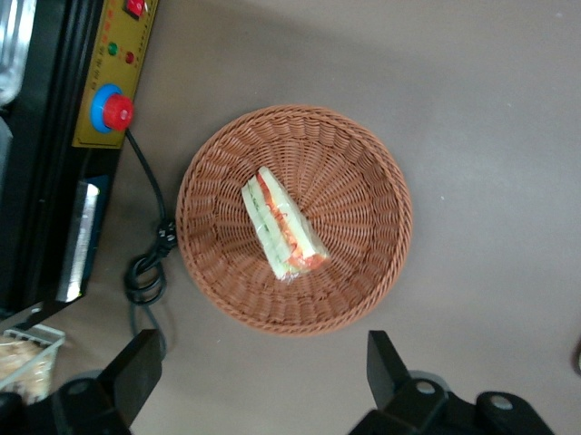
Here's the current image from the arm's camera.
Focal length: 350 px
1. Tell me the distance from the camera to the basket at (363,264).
Roughly 47.8 cm.
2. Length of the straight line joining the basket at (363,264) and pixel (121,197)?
Roughly 35.5 cm.
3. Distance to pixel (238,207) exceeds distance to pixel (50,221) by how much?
Roughly 9.0 cm.
